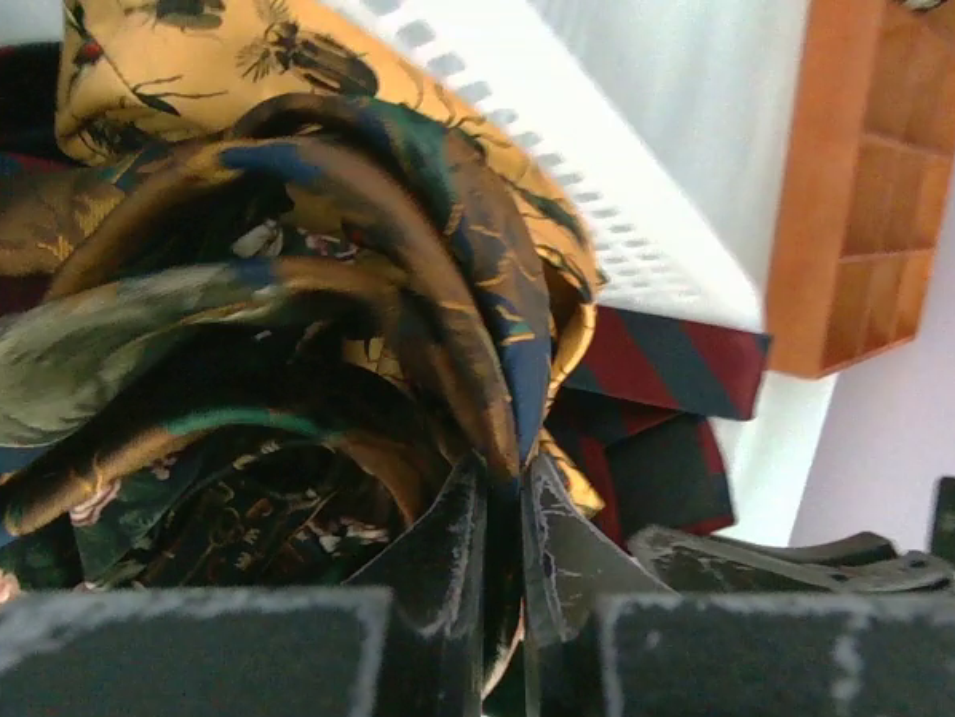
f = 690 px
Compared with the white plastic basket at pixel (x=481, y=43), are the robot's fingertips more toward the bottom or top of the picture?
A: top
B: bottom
B
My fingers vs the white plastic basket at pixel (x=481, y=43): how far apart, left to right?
0.5 cm to the left
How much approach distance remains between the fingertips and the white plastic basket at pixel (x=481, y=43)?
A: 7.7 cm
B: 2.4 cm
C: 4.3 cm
A
